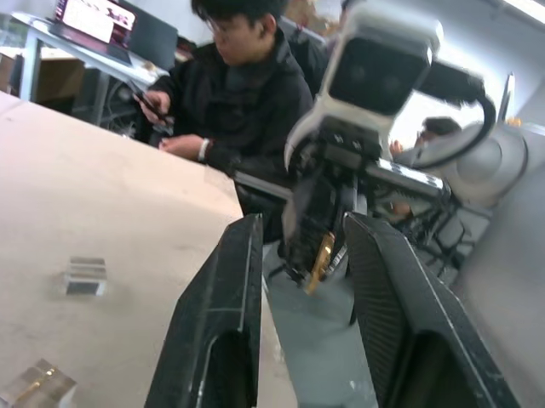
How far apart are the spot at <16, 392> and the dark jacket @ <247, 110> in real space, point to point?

83.4 centimetres

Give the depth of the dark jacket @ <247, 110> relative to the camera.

93.4 centimetres

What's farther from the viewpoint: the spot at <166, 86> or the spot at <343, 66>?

The spot at <166, 86>

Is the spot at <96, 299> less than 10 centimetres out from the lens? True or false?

False

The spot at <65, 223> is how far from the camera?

34.6 centimetres

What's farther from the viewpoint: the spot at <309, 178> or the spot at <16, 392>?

The spot at <16, 392>

